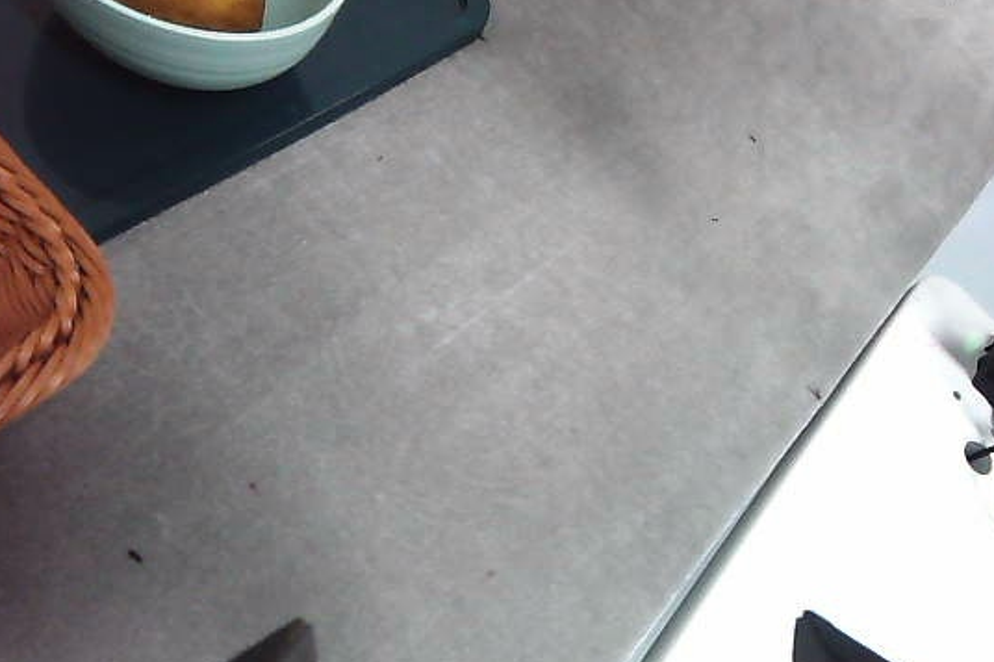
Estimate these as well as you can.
### Tell me whether the bowl at (191, 63) is left or right of the end effector.
1. right 2. left
2

### How far away along the pointing direction is the bowl at (191, 63) from the gripper fingertips?
1. 0.16m 2. 0.23m
2

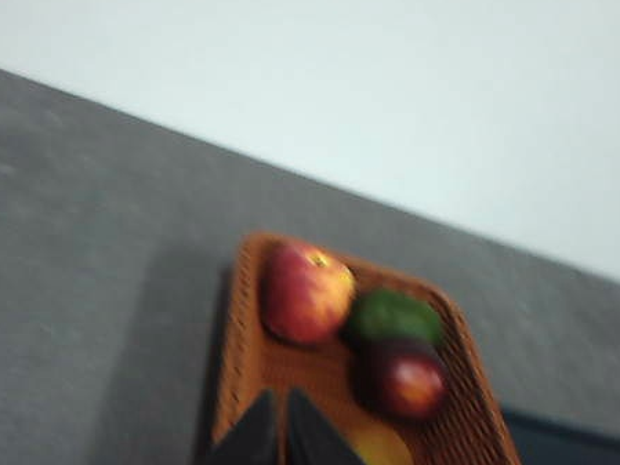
### Tell me whether the green fruit at (392, 316) is left or right of the end effector.
1. right 2. left
1

### How far away along the pointing direction is the golden oval fruit from the gripper fingertips?
1. 0.13m 2. 0.19m
2

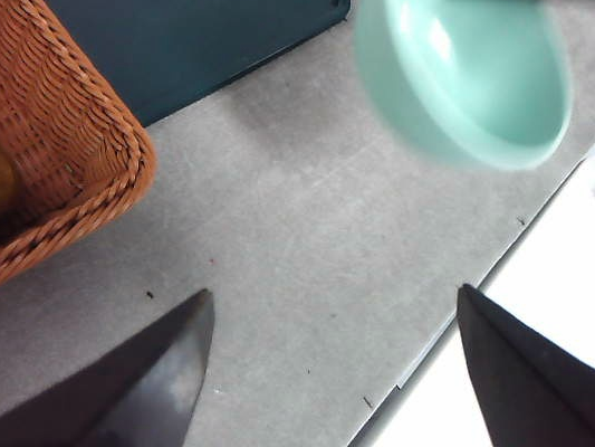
### Tell me whether the bowl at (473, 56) is left or right of the end effector.
1. left 2. right
2

### How far away along the pointing direction is the bowl from the gripper fingertips?
1. 0.43m 2. 0.83m 3. 0.22m
3

